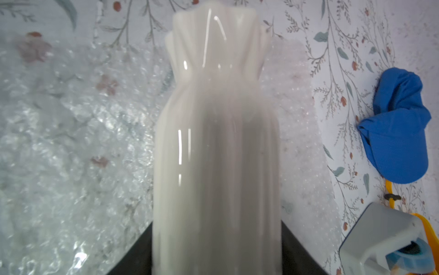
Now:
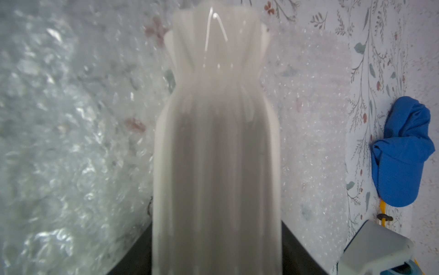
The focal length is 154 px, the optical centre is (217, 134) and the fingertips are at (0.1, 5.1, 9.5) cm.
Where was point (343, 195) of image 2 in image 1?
[328, 182]
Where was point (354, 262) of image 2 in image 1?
[356, 248]
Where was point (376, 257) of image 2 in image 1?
[379, 240]
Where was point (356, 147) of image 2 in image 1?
[338, 132]
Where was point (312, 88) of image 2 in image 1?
[266, 90]
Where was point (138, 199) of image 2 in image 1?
[111, 215]
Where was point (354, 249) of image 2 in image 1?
[357, 235]
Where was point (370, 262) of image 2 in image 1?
[373, 246]
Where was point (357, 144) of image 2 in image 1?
[340, 129]
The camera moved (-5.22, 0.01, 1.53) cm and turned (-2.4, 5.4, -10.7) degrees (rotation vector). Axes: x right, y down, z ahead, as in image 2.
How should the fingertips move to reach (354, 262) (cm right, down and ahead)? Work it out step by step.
Same point in image 1: (356, 248)
Lens distortion: small
Without the rotation = (356, 248) rotated by (2.4, -5.4, 10.7) degrees = (308, 251)
Disparity in x = 308 − 354 = -46 px
Pixels from centre = 308 − 217 = 91 px
Depth = (focal length × move right − pixels from centre × move ahead) ÷ disparity = (154 × (-5.22) − 91 × 1.53) ÷ (-46) = (-803.88 − 139.23) ÷ (-46) = -943.11 ÷ (-46) = 20.5 cm
Right of the camera ≈ 18.4 cm
Down from the camera ≈ 16.0 cm
Offset = (right, down, depth) − fingertips = (18.4, 16.0, 20.5) − (0.1, 5.1, 9.5) = (18.3, 10.9, 11.0) cm
Is that point where the fingertips would close? no
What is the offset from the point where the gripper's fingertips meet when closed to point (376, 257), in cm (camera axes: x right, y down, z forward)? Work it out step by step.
Same point in image 1: (379, 240)
Lens distortion: small
Without the rotation = (379, 240) rotated by (2.4, -5.4, 10.7) degrees = (328, 247)
Disparity in x = 328 − 376 = -48 px
Pixels from centre = 328 − 217 = 111 px
Depth = (focal length × move right − pixels from centre × move ahead) ÷ disparity = (154 × (-5.22) − 111 × 1.53) ÷ (-48) = (-803.88 − 169.83) ÷ (-48) = -973.71 ÷ (-48) = 20.3 cm
Right of the camera ≈ 21.0 cm
Down from the camera ≈ 15.2 cm
Offset = (right, down, depth) − fingertips = (21.0, 15.2, 20.3) − (0.1, 5.1, 9.5) = (20.9, 10.1, 10.8) cm
Is that point where the fingertips would close? no
